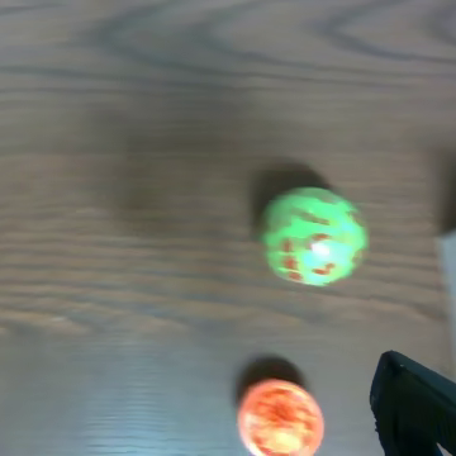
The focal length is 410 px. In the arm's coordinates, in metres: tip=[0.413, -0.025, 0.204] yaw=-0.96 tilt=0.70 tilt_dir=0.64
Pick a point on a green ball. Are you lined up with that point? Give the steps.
Green ball: at (313, 237)
Going straight down, the gripper lands at: (175, 346)
Offset right in the image ≈ 0.084 m
Offset up in the image ≈ 0.067 m
Image right, in the arm's axes = (cos(yaw), sin(yaw)) = (cos(-0.96), sin(-0.96)) = (0.574, -0.819)
Image up, in the arm's axes = (-sin(yaw), cos(yaw)) = (0.819, 0.574)
Move = offset right × image right + offset up × image up = 0.084 × (0.574, -0.819) + 0.067 × (0.819, 0.574) = (0.103, -0.030) m
New position = tip + move = (0.413, -0.025) + (0.103, -0.030) = (0.516, -0.055) m
Length of the move = √(0.103² + (-0.030)²) = 0.107 m
Lined up (within 0.02 m)? 0.107 ≥ 0.02, so no
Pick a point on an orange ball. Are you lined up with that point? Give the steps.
Orange ball: at (280, 418)
Going straight down, the gripper lands at: (175, 346)
Offset right in the image ≈ 0.069 m
Offset up in the image ≈ -0.044 m
Image right, in the arm's axes = (cos(yaw), sin(yaw)) = (cos(-0.96), sin(-0.96)) = (0.574, -0.819)
Image up, in the arm's axes = (-sin(yaw), cos(yaw)) = (0.819, 0.574)
Move = offset right × image right + offset up × image up = 0.069 × (0.574, -0.819) + (-0.044) × (0.819, 0.574) = (0.004, -0.082) m
New position = tip + move = (0.413, -0.025) + (0.004, -0.082) = (0.417, -0.107) m
Length of the move = √(0.004² + (-0.082)²) = 0.082 m
Lined up (within 0.02 m)? 0.082 ≥ 0.02, so no
